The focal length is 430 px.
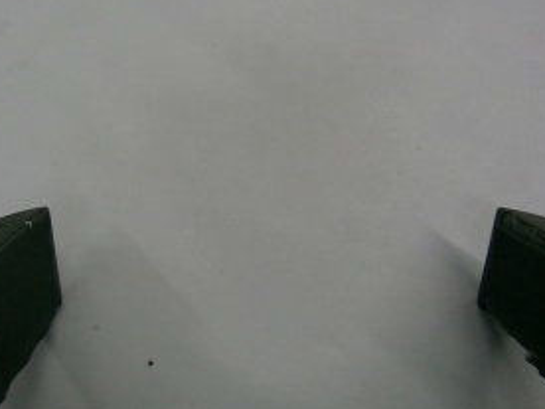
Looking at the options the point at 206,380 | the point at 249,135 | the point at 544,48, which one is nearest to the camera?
the point at 206,380

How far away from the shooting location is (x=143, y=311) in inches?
3.64

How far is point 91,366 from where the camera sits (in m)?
0.087

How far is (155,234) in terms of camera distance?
10.0cm

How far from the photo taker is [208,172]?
0.108 meters

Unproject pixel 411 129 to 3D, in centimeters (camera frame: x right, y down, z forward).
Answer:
(3.7, -2.0, 12.0)

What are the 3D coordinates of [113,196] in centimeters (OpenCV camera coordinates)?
(-4.0, -0.2, 10.4)

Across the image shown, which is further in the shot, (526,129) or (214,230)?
(526,129)

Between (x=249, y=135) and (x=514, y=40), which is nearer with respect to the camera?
(x=249, y=135)

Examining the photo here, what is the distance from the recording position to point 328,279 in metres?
0.100

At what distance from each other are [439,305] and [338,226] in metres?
0.028

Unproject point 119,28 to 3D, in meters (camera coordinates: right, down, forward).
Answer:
(-0.047, -0.054, 0.127)

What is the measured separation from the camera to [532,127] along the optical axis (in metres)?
0.123

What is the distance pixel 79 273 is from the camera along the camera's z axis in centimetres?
9.5

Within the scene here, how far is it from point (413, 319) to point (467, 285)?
0.015 m

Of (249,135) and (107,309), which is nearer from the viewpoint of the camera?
(107,309)

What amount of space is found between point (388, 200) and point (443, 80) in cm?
4.5

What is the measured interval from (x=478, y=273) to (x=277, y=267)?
4.6cm

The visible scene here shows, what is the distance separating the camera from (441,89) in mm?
126

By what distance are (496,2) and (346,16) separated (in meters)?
0.050

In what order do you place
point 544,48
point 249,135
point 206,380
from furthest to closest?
point 544,48, point 249,135, point 206,380

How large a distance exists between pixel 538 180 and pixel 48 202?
0.406 feet

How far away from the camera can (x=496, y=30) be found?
138 mm
